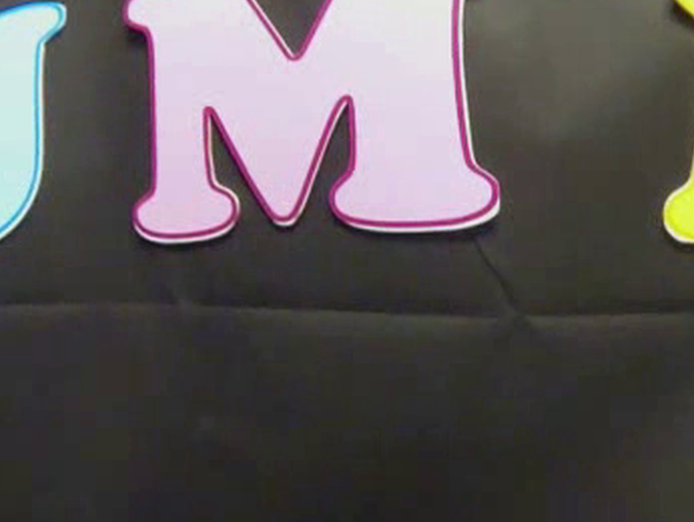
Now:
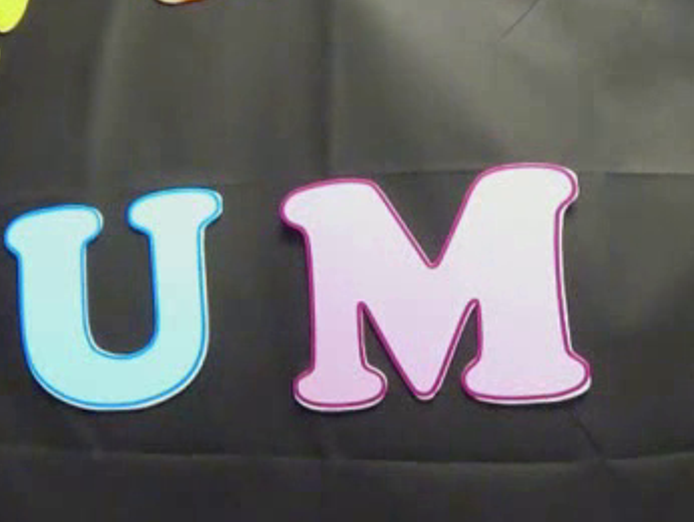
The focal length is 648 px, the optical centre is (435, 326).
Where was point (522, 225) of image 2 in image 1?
[411, 7]
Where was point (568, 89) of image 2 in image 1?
out of view
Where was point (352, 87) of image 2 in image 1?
out of view
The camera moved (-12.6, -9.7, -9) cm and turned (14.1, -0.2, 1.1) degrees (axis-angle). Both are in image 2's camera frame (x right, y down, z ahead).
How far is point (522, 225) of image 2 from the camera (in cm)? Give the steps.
Match in image 1: (411, 7)
Lens distortion: too large to triangulate
Estimated depth ≈ 68.8 cm
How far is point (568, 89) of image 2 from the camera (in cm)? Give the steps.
Match in image 1: out of view, so can't triangulate
Estimated depth ≈ 69.1 cm
